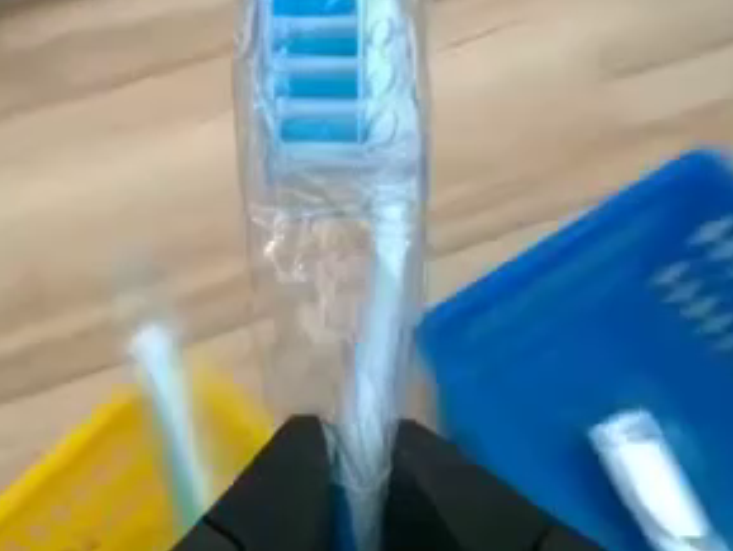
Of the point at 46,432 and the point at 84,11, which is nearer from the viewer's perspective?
the point at 46,432

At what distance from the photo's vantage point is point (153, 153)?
302 mm

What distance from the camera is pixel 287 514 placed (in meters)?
0.08

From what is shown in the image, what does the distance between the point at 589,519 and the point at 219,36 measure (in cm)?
22.6

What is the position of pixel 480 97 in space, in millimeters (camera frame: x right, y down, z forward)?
(43, -69, 332)

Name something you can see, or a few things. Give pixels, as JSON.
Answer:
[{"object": "clear wrapper", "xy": [320, 135]}]

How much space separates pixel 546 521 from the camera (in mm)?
76

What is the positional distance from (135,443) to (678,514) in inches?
6.31

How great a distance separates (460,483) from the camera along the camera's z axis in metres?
0.08

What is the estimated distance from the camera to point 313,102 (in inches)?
4.69

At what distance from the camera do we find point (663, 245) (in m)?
0.27

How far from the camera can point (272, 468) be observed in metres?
0.09

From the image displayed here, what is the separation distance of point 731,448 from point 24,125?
0.27 meters

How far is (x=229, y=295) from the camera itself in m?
0.28

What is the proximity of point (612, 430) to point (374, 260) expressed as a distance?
164 millimetres

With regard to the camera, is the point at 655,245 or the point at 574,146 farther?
the point at 574,146

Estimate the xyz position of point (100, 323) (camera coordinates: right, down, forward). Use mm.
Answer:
(-90, 16, 268)

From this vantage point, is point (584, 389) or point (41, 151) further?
point (41, 151)
